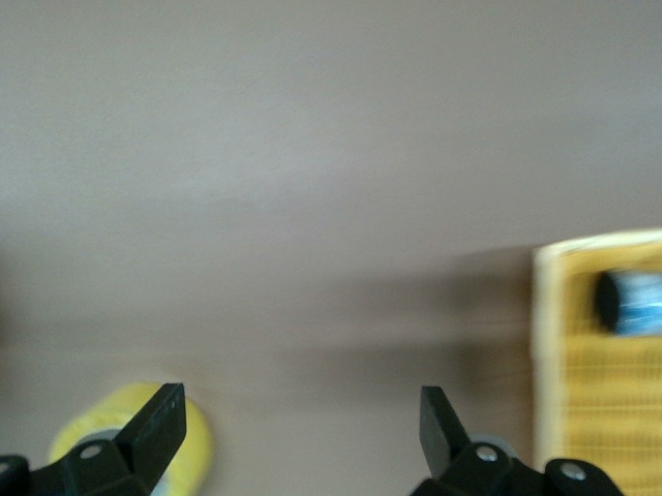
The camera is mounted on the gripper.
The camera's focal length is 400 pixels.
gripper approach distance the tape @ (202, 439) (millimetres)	153
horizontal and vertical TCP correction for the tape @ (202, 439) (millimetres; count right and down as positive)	(-96, 116)
